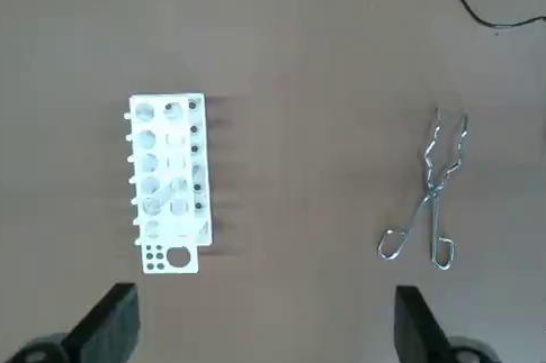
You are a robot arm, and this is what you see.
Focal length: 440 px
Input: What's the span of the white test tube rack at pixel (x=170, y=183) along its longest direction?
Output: 22.1 centimeters.
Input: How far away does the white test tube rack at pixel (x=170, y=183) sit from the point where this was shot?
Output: Looks like 53.4 centimeters.
